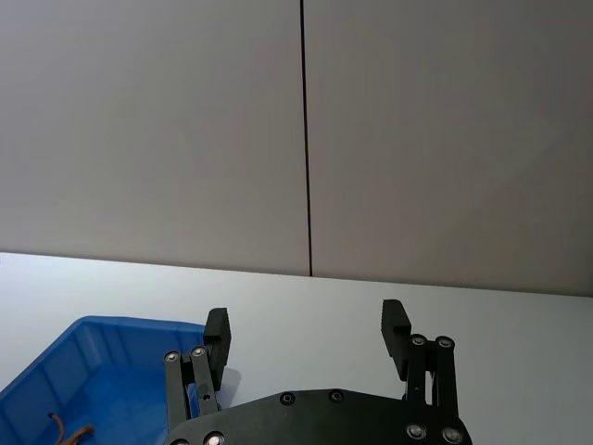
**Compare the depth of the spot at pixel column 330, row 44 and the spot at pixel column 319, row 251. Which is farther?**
The spot at pixel column 319, row 251.

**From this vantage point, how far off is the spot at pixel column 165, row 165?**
23.0in.

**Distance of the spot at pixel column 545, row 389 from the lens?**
15.2in.

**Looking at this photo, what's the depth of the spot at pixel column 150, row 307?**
21.9in.

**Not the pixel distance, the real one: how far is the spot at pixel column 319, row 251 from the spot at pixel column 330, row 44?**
11.9in.

